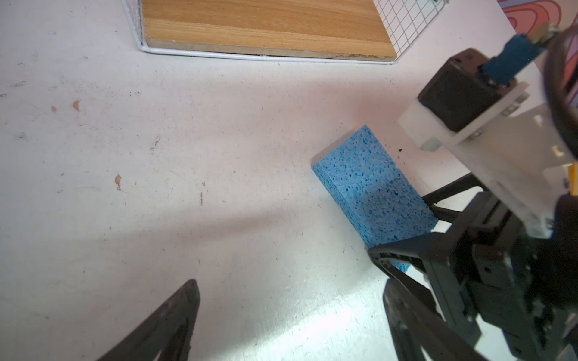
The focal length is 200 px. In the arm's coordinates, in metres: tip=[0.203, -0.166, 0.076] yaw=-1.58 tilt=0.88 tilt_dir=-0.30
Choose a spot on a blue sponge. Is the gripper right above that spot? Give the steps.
Blue sponge: at (369, 187)
Going straight down, the gripper lands at: (259, 280)
Gap right in the picture ≈ 0.097 m
Gap up in the picture ≈ 0.074 m
Picture right, in the arm's axes = (cos(yaw), sin(yaw)) = (cos(-1.58), sin(-1.58)) = (-0.009, -1.000)
Picture up, in the arm's axes = (-sin(yaw), cos(yaw)) = (1.000, -0.009)
Move = gap right × picture right + gap up × picture up = 0.097 × (-0.009, -1.000) + 0.074 × (1.000, -0.009) = (0.073, -0.098) m
Target = tip + move = (0.203, -0.166) + (0.073, -0.098) = (0.276, -0.264) m
Length of the move = √(0.073² + (-0.098)²) = 0.122 m
Lined up (within 0.02 m)? 0.122 ≥ 0.02, so no
